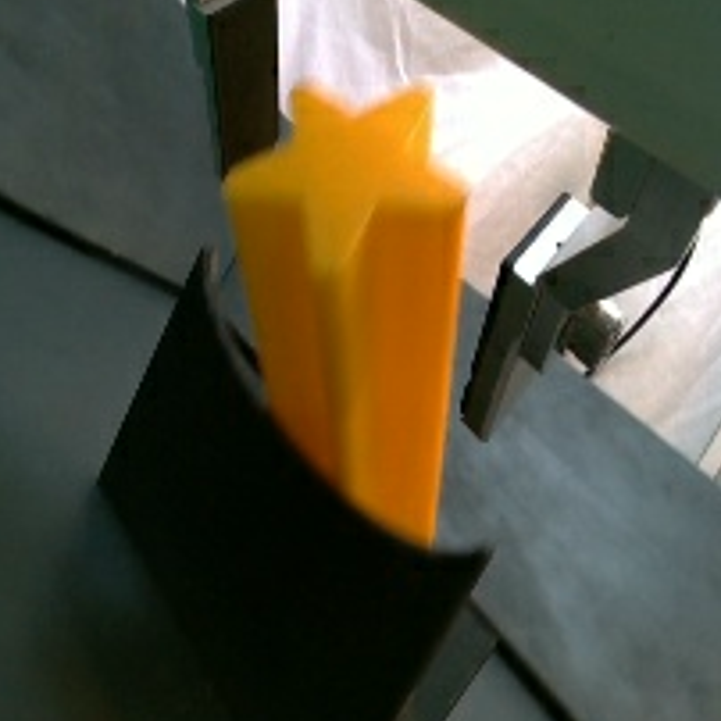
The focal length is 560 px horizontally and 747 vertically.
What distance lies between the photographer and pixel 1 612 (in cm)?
12.8

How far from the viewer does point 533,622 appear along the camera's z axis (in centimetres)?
34.7

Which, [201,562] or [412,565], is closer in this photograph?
[412,565]

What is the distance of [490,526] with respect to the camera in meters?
0.384

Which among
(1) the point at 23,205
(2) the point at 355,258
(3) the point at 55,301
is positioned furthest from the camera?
(1) the point at 23,205

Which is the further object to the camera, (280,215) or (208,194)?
(208,194)

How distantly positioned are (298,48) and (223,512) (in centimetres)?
76.3

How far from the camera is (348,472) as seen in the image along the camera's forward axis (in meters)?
0.148

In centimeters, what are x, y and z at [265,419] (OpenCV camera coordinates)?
(-2.8, 1.3, 16.5)

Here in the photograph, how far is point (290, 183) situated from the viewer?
0.408 feet

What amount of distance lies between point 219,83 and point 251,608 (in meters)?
0.107

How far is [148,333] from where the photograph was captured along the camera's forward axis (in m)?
0.351

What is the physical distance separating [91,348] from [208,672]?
0.541ft

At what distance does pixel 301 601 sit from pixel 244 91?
101 mm

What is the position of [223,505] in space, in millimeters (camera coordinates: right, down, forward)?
(-42, 33, 168)

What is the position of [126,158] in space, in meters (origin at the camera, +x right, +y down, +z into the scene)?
(-0.179, -0.116, 0.418)

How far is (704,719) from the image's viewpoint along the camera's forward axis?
1.068 ft

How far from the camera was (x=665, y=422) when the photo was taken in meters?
0.532

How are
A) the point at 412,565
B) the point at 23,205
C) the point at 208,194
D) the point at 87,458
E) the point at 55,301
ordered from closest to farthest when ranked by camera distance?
the point at 412,565
the point at 87,458
the point at 55,301
the point at 23,205
the point at 208,194

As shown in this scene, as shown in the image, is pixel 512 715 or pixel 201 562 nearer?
pixel 201 562

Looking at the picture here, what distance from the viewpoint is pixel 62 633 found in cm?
13.5

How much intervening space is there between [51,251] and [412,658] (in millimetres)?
311

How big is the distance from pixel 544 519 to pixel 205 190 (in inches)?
13.62
